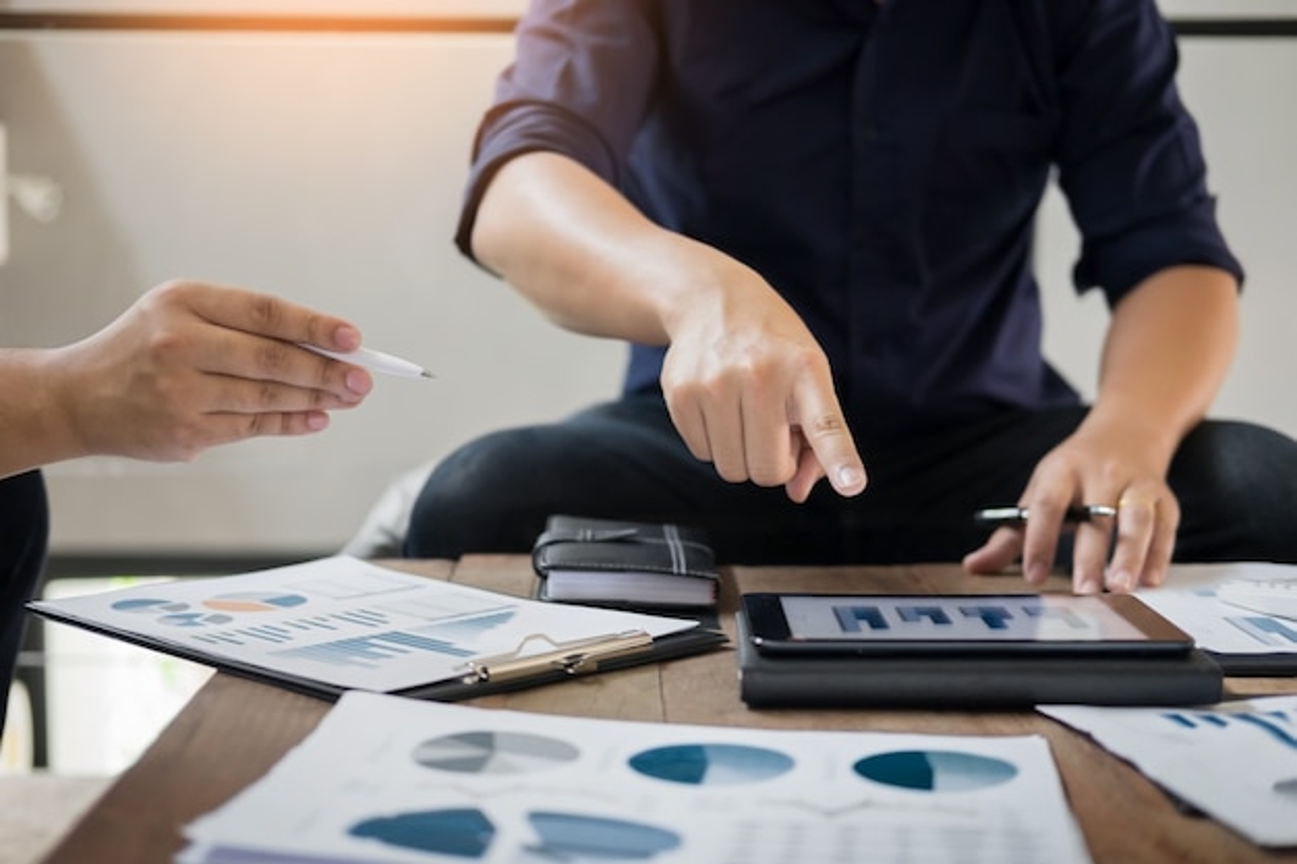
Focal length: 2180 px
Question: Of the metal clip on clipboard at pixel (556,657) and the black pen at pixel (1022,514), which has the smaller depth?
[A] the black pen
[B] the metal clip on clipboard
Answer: [B] the metal clip on clipboard

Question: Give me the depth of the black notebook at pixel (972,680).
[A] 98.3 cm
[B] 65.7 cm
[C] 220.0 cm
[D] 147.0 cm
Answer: [A] 98.3 cm

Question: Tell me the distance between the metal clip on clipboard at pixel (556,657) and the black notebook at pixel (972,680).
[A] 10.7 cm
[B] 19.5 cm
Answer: [B] 19.5 cm

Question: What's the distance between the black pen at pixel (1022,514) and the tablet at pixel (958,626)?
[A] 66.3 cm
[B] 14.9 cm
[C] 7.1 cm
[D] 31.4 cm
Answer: [D] 31.4 cm

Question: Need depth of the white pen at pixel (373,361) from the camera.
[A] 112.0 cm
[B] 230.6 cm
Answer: [A] 112.0 cm

